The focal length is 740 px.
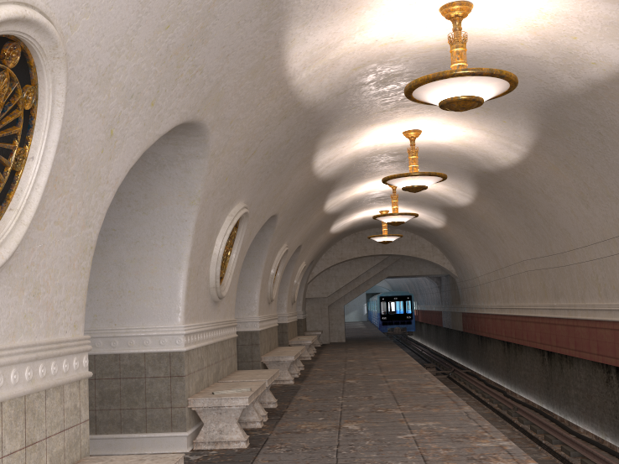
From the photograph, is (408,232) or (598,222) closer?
(598,222)

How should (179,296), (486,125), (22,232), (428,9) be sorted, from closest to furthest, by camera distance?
(22,232), (428,9), (179,296), (486,125)

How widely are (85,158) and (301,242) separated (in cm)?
1355

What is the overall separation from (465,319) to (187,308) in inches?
766

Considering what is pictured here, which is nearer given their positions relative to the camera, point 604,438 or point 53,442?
point 53,442

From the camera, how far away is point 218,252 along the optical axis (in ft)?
27.6

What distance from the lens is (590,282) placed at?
39.3 feet

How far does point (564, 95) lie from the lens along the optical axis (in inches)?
333

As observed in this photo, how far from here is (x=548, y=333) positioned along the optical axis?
585 inches

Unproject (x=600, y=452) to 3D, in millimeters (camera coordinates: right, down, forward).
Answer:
(4435, 3356, 11186)

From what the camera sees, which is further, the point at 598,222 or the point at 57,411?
the point at 598,222

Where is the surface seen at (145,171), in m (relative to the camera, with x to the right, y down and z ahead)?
(-1.49, -0.55, 6.81)

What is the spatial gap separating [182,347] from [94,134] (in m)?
3.49

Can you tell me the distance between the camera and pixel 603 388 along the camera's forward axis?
11959 millimetres

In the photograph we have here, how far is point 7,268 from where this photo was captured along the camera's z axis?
3.54m

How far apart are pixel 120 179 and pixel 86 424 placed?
1554 mm

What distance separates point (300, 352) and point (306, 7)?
1006 centimetres

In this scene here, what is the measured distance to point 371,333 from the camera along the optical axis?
3524 cm

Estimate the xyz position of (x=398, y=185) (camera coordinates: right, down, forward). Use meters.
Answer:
(1.38, -0.71, 11.46)

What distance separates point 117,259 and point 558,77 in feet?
16.6

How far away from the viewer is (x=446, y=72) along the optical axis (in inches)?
246

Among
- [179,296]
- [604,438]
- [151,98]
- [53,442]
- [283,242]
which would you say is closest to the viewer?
[53,442]

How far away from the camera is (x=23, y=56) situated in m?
3.35
